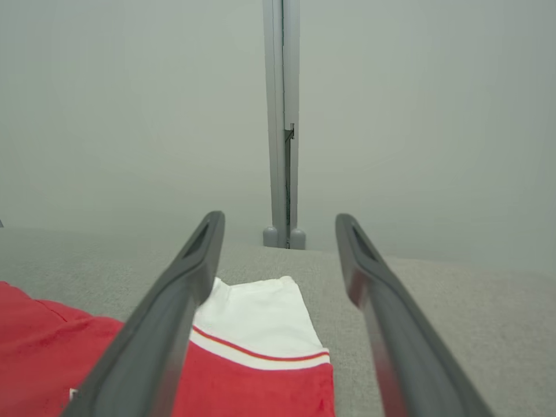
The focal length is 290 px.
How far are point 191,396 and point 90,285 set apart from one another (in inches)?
8.59

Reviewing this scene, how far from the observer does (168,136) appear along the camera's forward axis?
67.4 centimetres

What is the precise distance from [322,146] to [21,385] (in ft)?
1.86

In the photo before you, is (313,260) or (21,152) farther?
(21,152)

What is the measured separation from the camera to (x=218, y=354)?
0.24 meters

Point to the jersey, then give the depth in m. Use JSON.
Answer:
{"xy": [30, 348], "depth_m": 0.253}

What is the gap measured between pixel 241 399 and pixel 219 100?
560 mm

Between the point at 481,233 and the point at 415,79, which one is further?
the point at 481,233

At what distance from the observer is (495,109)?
504 mm

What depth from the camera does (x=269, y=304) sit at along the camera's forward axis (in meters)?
0.31

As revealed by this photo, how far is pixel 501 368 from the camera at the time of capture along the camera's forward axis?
0.24m

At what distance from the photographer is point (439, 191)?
593 mm

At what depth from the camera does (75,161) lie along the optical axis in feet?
2.51

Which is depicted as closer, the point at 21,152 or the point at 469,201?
the point at 469,201

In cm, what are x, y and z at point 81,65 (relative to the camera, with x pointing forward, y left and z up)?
(64.3, 45.4, 33.1)

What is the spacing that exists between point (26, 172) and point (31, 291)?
68.4 centimetres

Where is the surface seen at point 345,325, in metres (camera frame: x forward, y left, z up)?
(0.287, -0.069, -0.119)

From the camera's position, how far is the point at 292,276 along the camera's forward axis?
365mm
